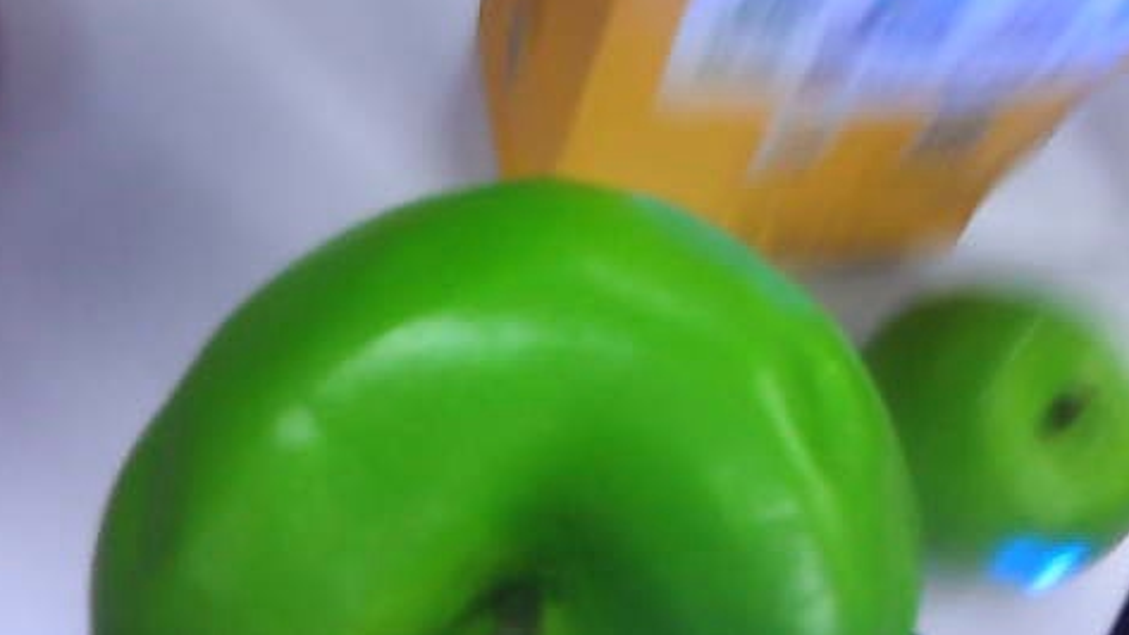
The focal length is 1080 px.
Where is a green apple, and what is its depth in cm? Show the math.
Location: (1015, 404)
Endpoints: (977, 292), (1069, 571)
Span in pixels = √((1069 − 977)² + (571 − 292)²) = 294 px
Real span ≈ 7.7 cm
Distance from the camera = focal length × real span / span in pixels = 1080 × 7.7 / 294 = 28.3 cm
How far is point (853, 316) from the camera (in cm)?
36.2
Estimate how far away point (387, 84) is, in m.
0.357
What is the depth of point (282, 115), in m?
0.342
